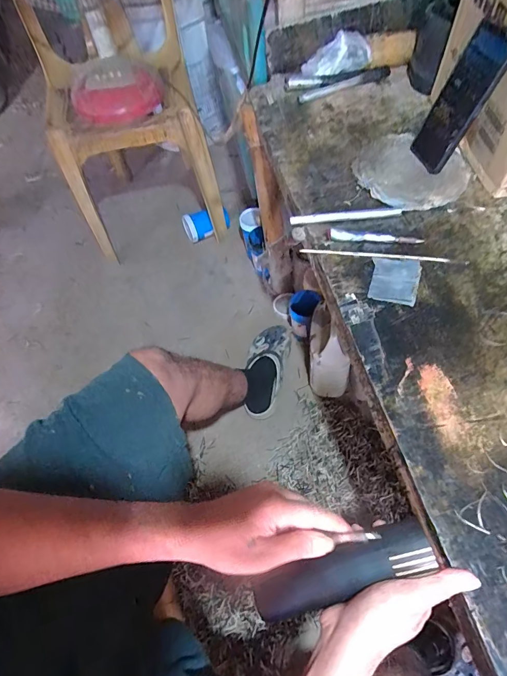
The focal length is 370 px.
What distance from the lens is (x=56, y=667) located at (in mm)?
338

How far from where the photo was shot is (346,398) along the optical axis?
967mm

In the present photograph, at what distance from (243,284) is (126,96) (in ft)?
1.799

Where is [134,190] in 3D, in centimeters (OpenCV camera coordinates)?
(-45.3, -55.6, 155.3)

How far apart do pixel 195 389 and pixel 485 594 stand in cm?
48.1

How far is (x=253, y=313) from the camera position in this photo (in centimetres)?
115.7

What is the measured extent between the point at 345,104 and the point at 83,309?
3.074 feet

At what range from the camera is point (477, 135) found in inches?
23.12

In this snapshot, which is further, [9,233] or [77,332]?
[9,233]

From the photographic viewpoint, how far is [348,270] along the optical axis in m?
0.513

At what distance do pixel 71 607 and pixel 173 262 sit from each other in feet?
3.568

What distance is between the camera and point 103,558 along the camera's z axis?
0.979ft

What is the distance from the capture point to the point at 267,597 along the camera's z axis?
13.19 inches

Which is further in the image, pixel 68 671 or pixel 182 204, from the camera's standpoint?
pixel 182 204

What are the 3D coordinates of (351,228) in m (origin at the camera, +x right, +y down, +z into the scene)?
(0.147, -0.155, 0.557)

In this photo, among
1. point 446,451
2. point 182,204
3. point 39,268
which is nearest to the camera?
point 446,451

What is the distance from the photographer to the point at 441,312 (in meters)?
0.459

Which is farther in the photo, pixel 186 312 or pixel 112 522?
pixel 186 312

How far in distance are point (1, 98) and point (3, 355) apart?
4.252 ft

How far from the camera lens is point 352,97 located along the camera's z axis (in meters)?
0.723

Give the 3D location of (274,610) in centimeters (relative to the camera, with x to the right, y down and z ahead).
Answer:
(2.1, 26.9, 32.8)

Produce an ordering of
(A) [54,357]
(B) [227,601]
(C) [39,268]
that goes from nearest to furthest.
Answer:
1. (B) [227,601]
2. (A) [54,357]
3. (C) [39,268]

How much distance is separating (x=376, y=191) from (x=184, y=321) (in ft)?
2.395
